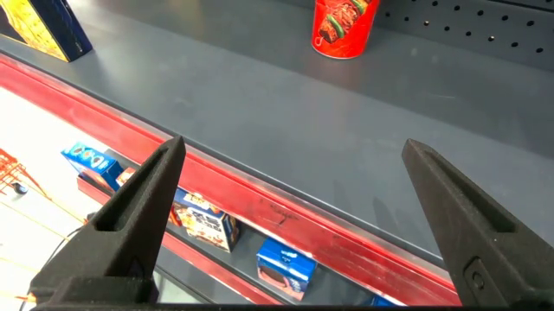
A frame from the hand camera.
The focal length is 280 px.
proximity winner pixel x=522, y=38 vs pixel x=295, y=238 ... pixel x=295, y=238
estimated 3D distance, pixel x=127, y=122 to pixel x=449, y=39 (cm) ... 41.4
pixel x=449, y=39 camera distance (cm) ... 37.5
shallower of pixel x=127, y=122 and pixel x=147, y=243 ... pixel x=147, y=243
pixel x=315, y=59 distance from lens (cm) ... 36.4
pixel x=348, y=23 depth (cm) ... 32.8
